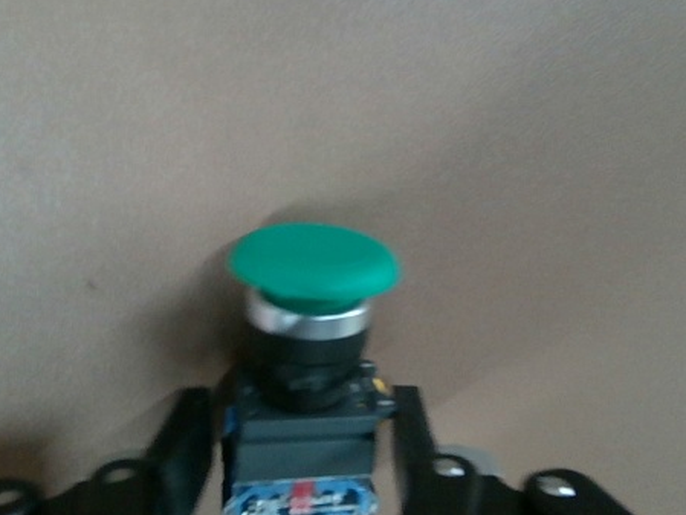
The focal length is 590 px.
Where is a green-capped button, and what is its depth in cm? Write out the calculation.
Pixel: (309, 268)
Edge pixels: (229, 268), (398, 268)
Apparent size = 398 − 229 = 169 px
Real size ≈ 3.8 cm
Depth = focal length × real size ÷ apparent size = 590 × 3.8 ÷ 169 = 13.3 cm
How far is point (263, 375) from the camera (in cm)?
13.4
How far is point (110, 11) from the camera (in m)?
0.136
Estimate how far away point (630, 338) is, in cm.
18.1
